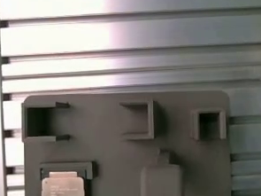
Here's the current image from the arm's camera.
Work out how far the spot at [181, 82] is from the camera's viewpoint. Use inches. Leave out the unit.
15.0
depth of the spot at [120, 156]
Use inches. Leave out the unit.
14.9
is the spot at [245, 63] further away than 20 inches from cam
no
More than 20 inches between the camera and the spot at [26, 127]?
no
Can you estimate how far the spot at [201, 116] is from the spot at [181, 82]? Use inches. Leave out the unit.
1.9
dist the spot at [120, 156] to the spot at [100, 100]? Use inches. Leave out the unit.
2.5
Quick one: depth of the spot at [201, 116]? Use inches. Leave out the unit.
13.8
